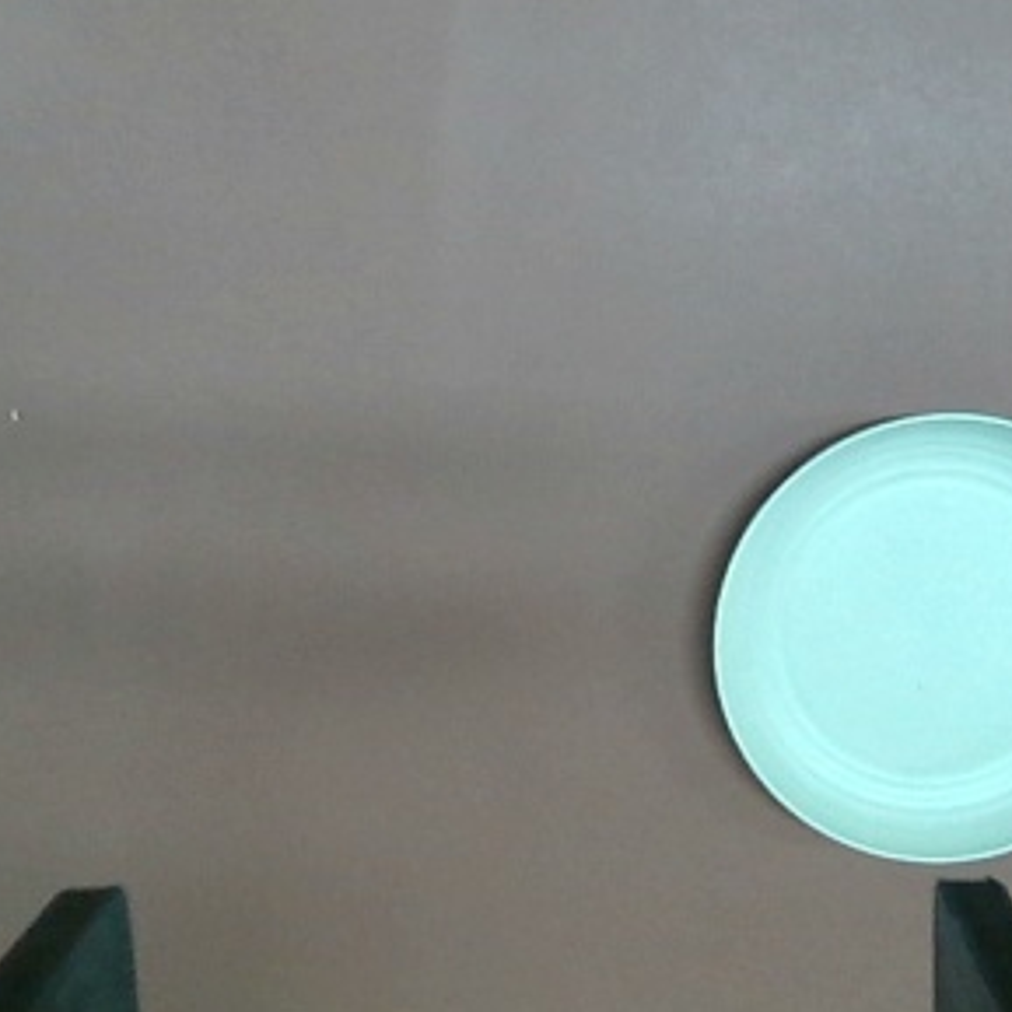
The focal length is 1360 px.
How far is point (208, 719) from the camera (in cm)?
68.7
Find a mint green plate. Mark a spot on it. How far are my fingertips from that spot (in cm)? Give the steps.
Where the fingertips would meet: pixel (535, 908), depth ≈ 16.4 cm
Mint green plate: pixel (947, 604), depth ≈ 66.8 cm
Forward = object depth − fingertip depth = 66.8 − 16.4 = 50.4 cm
Right of the fingertips ≈ 17.0 cm
Down from the fingertips ≈ 3.3 cm
Straight-line distance = √(forward² + right² + down²) = √(50.4² + 17.0² + 3.3²) = 53.3 cm
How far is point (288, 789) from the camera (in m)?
0.691
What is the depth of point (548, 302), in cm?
65.7
